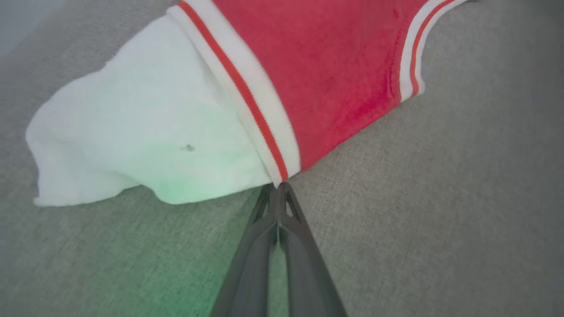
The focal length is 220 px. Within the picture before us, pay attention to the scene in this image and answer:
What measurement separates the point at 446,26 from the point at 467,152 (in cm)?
10.0

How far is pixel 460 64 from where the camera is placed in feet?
0.48

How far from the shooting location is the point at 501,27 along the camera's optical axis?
165mm

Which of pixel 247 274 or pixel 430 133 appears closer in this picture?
pixel 247 274

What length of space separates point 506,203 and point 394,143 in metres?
0.08

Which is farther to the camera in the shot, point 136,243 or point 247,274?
point 136,243

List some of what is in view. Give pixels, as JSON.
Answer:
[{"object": "garment", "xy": [334, 66]}]

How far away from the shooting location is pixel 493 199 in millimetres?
121

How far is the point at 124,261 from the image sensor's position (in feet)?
0.35

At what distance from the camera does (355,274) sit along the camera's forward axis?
10.6 centimetres

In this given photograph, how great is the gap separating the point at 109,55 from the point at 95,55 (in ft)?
0.04

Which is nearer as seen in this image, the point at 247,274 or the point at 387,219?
the point at 247,274

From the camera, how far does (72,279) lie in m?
0.10

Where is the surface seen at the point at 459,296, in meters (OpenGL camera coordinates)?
(0.093, -0.076, -0.106)

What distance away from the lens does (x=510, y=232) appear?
0.384ft

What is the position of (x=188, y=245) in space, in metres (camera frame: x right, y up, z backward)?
(-0.046, -0.048, -0.109)

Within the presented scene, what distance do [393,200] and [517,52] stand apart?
0.560 ft

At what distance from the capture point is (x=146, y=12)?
16.5 centimetres
